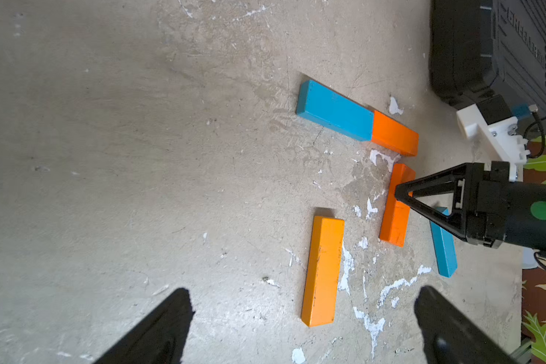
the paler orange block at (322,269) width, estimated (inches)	1.2
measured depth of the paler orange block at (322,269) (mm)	222
